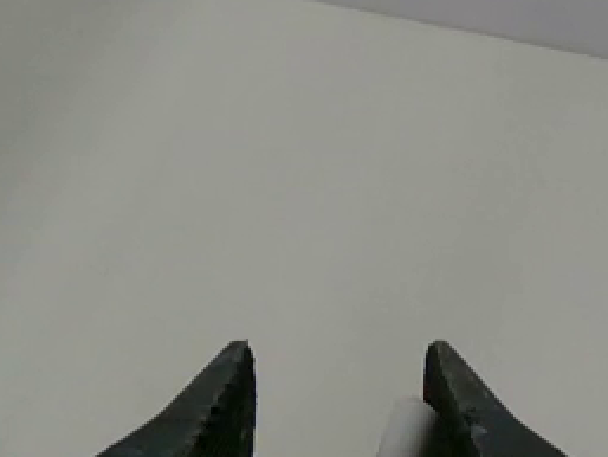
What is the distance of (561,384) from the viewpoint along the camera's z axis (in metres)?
0.499

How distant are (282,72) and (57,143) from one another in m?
0.168

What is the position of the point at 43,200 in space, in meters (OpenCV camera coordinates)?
(-0.178, -0.019, 0.648)

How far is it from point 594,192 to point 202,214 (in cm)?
25.0

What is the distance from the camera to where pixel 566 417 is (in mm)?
489

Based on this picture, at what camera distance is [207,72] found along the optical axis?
0.679 metres

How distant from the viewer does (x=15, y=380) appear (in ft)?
1.889

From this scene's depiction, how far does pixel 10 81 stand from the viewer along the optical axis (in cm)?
71.8

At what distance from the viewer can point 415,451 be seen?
128 millimetres

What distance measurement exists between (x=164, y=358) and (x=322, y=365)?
0.098m

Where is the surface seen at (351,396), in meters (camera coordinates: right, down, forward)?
(0.027, 0.095, 0.522)

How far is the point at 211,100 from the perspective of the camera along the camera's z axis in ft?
2.179

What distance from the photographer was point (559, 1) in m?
0.584

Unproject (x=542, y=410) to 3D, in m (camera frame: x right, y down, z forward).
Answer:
(0.129, 0.098, 0.494)

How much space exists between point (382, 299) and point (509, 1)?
21.8 cm

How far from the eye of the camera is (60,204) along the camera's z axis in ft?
2.108

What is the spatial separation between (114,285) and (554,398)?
281 mm

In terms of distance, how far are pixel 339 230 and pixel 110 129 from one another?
0.642 ft
